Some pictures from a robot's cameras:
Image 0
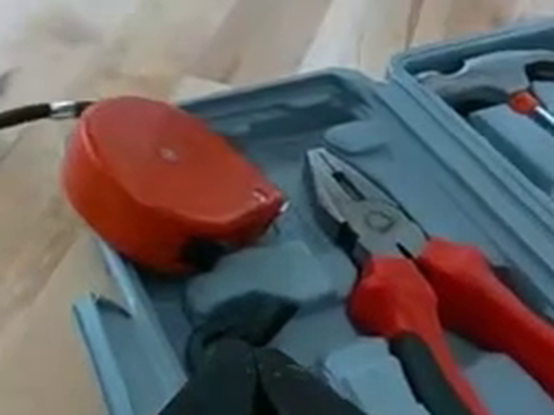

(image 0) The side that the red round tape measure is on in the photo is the left.
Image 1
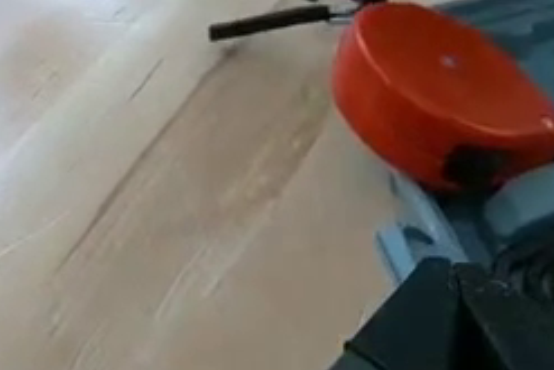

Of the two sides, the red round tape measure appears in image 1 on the right.
